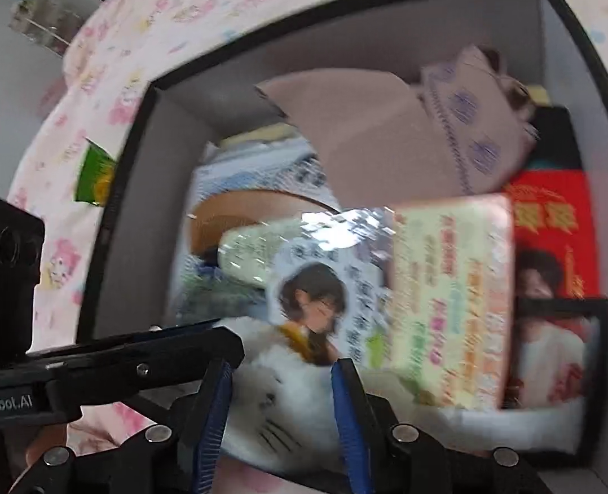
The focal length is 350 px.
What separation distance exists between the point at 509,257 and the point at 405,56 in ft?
0.501

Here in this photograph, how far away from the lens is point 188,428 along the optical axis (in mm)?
74

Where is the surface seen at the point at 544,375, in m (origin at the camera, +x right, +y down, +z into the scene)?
(0.110, 0.054, 0.122)

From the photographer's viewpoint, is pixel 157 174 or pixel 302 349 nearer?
pixel 302 349

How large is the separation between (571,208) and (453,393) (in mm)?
108

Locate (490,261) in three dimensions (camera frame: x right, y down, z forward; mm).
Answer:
(72, 4, 121)

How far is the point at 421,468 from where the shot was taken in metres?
0.061

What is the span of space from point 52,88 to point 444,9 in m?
2.477

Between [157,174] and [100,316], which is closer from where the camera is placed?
[100,316]

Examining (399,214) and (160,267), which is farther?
(160,267)

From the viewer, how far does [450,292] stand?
130mm

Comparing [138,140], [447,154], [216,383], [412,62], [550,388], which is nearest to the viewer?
[216,383]

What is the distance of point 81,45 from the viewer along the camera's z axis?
0.845m

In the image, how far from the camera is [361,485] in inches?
2.56

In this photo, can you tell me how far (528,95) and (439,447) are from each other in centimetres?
17.8

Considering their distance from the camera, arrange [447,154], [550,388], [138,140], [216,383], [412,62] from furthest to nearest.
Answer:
[138,140]
[412,62]
[447,154]
[550,388]
[216,383]

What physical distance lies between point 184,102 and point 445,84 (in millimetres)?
213

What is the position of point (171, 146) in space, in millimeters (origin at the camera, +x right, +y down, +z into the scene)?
(-111, -87, 274)

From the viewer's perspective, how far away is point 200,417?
79 millimetres

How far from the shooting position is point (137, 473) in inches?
2.17

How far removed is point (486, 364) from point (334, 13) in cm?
20.2

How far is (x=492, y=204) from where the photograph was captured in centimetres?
12.3

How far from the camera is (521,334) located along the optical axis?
0.131 meters
